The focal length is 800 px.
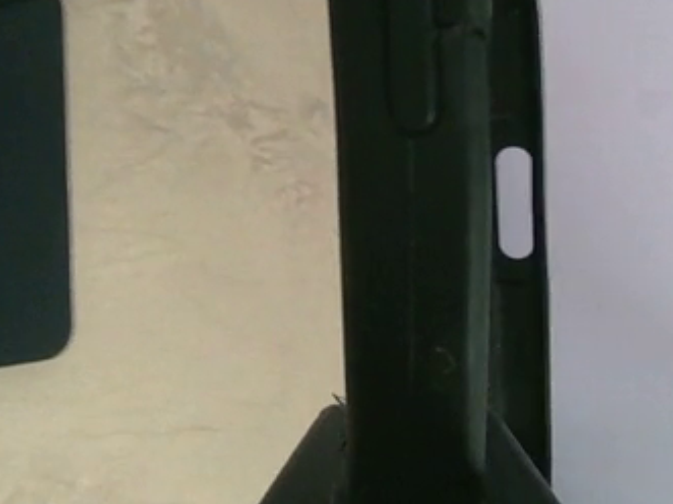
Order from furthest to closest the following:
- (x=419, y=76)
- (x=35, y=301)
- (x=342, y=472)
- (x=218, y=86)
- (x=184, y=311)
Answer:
(x=218, y=86) → (x=184, y=311) → (x=35, y=301) → (x=342, y=472) → (x=419, y=76)

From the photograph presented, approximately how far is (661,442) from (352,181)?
2.493 feet

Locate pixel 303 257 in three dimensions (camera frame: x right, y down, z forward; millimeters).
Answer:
(-18, 2, 472)

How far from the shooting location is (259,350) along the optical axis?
0.43 metres

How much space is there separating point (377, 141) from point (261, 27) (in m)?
0.42

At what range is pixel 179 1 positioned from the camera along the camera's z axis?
15.61 inches

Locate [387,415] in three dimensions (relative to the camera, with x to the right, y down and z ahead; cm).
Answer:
(0.4, 1.3, 6.4)

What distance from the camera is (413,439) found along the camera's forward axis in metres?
0.06

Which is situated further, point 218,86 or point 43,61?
point 218,86

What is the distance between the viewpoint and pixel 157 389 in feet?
1.19

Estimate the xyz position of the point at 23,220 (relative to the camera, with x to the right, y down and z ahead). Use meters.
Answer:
(-0.113, -0.012, 0.297)

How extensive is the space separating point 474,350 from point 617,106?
0.72m

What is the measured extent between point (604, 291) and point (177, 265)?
49.1 cm

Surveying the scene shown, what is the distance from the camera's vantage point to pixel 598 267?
0.74m

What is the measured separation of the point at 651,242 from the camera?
71.8 cm

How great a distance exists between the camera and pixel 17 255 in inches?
11.58

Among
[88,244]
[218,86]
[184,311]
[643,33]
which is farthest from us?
[643,33]

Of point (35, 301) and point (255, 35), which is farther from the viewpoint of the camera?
point (255, 35)

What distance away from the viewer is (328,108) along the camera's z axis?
1.688 feet

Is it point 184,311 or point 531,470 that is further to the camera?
point 184,311

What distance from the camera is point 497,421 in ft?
0.28

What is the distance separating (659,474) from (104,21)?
2.094 ft

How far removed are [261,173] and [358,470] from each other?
0.39 m
